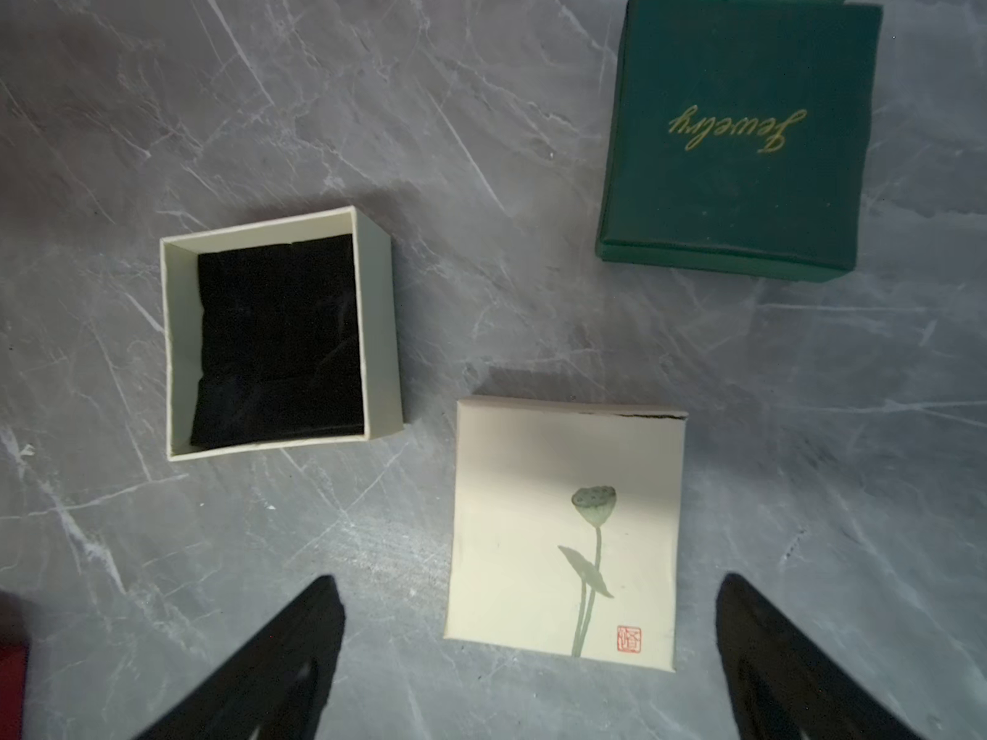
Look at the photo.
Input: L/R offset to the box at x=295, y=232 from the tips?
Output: Should be 9.7 centimeters left.
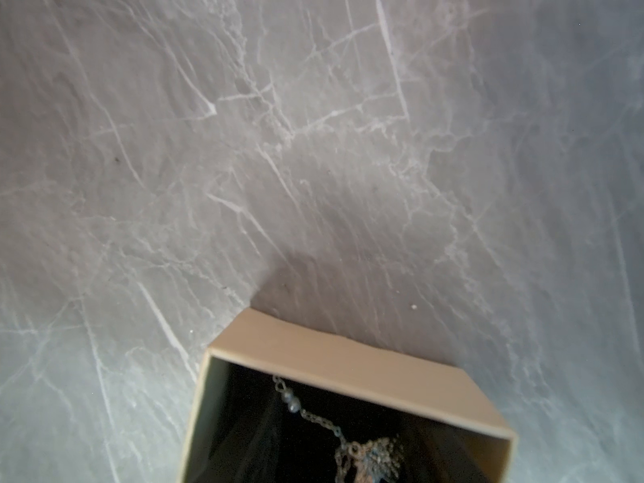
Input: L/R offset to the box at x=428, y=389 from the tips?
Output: Should be 2.6 centimeters right.
